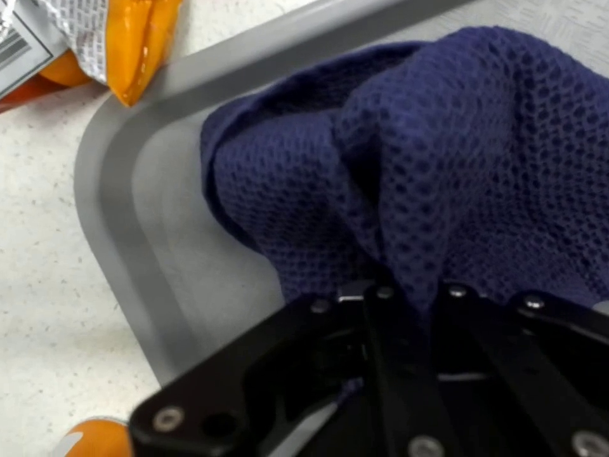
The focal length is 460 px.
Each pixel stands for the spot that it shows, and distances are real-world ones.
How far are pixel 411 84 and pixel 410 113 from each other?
10 millimetres

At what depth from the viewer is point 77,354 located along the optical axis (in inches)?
10.01

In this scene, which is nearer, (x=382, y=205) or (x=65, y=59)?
(x=382, y=205)

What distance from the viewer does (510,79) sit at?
0.14m

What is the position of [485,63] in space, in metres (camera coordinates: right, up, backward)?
(0.053, 0.048, -0.133)

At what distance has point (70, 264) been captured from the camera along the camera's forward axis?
0.24 meters

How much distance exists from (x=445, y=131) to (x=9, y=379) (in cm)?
27.3

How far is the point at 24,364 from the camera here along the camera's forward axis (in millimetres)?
261

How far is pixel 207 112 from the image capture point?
0.669ft

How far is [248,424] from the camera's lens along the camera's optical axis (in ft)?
0.27

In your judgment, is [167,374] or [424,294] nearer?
[424,294]

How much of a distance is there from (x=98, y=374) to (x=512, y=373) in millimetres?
234

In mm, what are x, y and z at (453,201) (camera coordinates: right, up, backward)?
(42, 8, -129)

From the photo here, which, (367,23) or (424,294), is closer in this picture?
(424,294)

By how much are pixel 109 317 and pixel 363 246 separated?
16.6cm

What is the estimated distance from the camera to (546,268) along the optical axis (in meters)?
0.17

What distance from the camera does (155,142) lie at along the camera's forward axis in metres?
0.21
